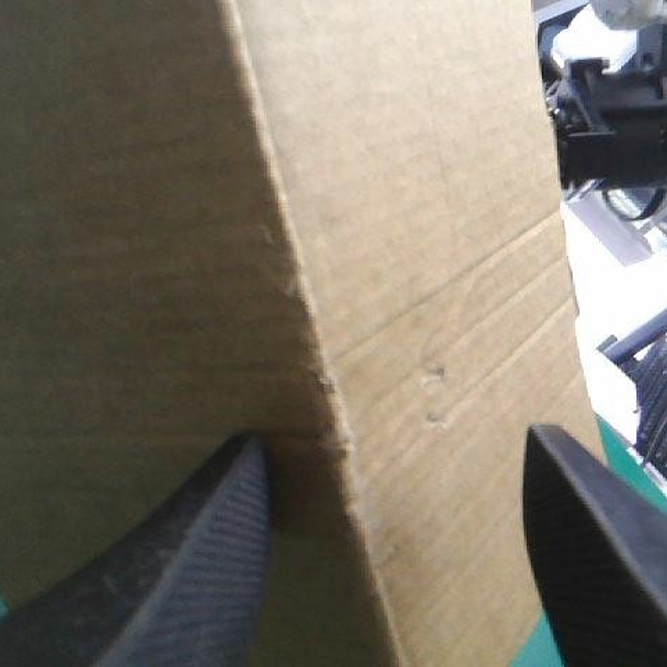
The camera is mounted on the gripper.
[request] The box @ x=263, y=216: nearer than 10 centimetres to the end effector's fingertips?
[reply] Yes.
